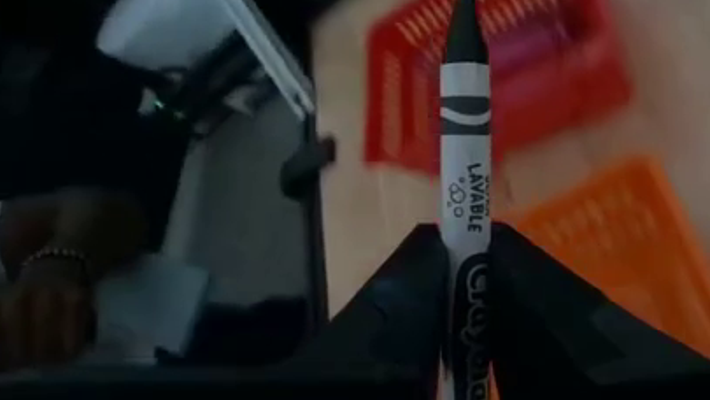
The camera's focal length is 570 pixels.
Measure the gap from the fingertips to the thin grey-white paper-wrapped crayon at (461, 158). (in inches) 1.0 inches.
